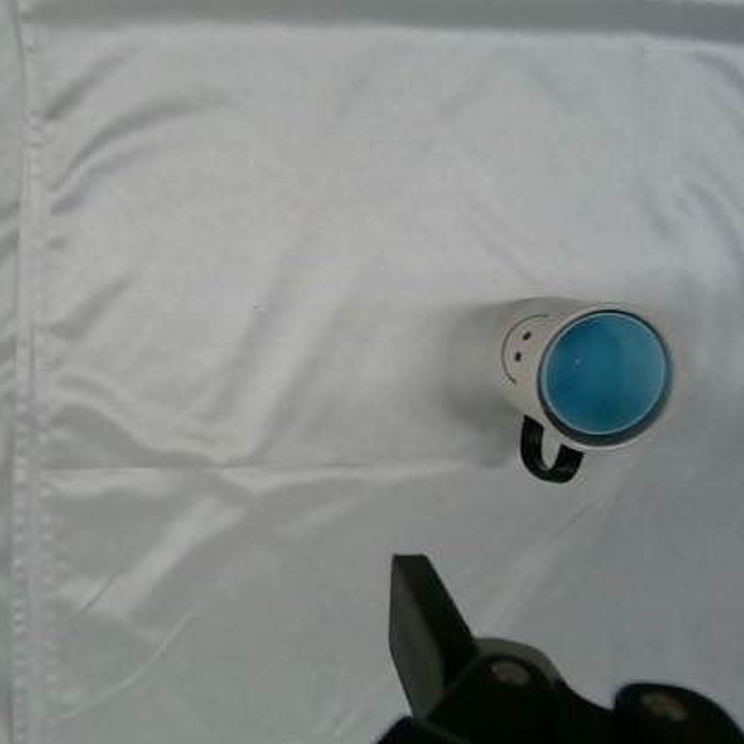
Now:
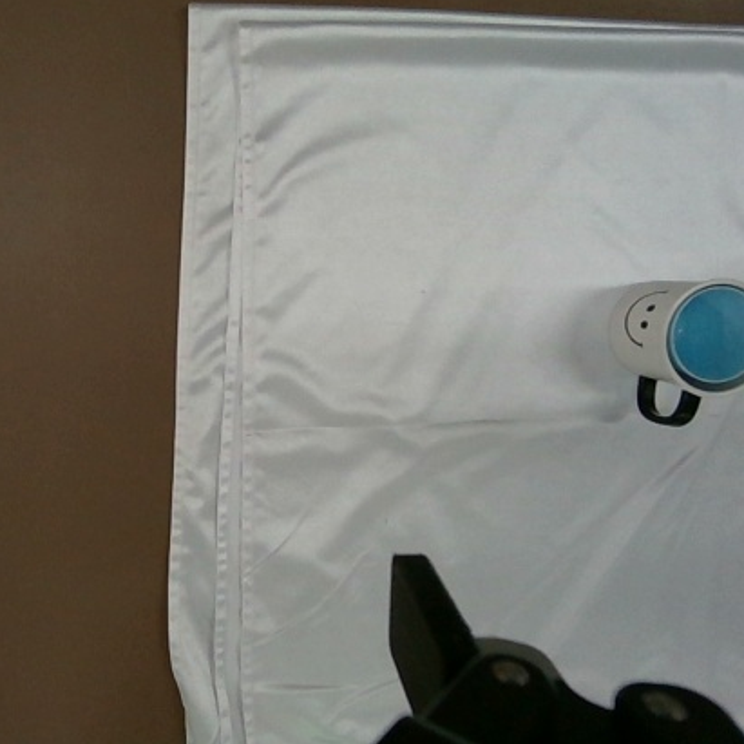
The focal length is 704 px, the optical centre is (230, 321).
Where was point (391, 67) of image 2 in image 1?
[215, 26]
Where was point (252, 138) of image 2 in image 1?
[41, 116]
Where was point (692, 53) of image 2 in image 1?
[600, 8]
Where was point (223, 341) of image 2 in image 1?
[12, 364]
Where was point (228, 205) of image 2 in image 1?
[15, 199]
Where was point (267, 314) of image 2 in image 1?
[64, 332]
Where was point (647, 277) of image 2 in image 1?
[540, 292]
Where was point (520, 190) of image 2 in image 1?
[379, 182]
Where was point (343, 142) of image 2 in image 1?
[154, 120]
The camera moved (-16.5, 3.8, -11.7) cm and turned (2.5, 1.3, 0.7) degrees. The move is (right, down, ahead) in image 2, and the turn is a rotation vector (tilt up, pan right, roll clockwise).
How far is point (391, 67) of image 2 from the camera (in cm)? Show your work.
In image 1: (215, 26)
Lens distortion: small
Corrected for the turn = (215, 26) rotated by (-2.5, -1.3, -0.7) degrees = (196, 62)
Shift in x = 196 - 391 = -195 px
Pixels from centre = 196 - 230 = -34 px
Depth = (focal length * move right - pixels from centre * move ahead) / shift = (704 * (-16.5) - (-34) * (-11.7)) / (-195) = (-11616 - 397.8) / (-195) = -12013.8 / (-195) = 61.6 cm
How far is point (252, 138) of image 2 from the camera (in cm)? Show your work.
In image 1: (41, 116)
Lens distortion: small
Corrected for the turn = (41, 116) rotated by (-2.5, -1.3, -0.7) degrees = (24, 150)
Shift in x = 24 - 252 = -228 px
Pixels from centre = 24 - 230 = -206 px
Depth = (focal length * move right - pixels from centre * move ahead) / shift = (704 * (-16.5) - (-206) * (-11.7)) / (-228) = (-11616 - 2410.2) / (-228) = -14026.2 / (-228) = 61.5 cm
